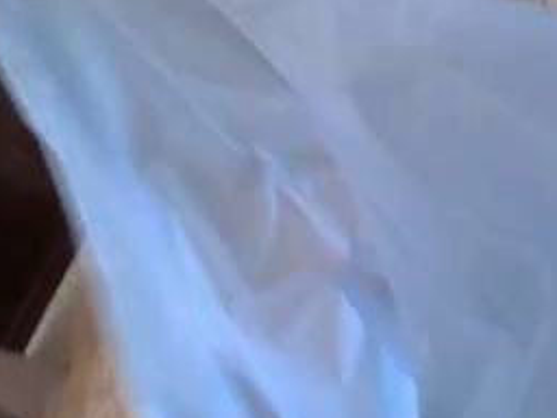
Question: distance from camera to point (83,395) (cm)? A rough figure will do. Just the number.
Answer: 171

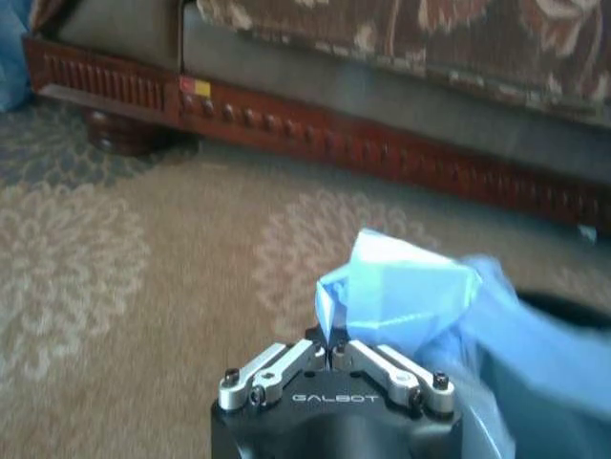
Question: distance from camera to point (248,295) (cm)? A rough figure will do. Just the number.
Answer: 48

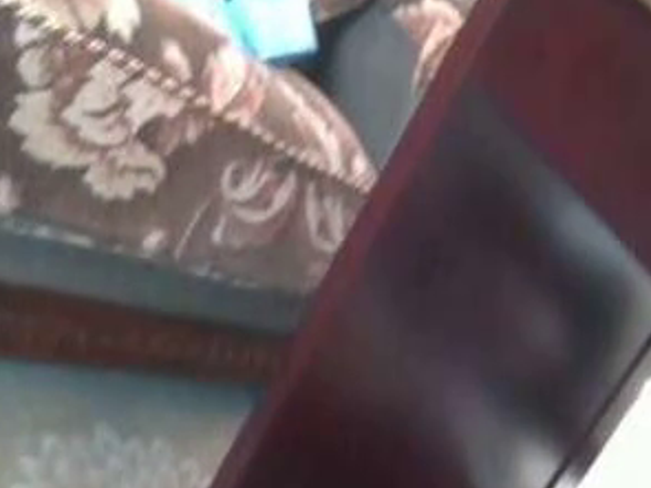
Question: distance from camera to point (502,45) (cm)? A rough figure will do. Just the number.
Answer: 66

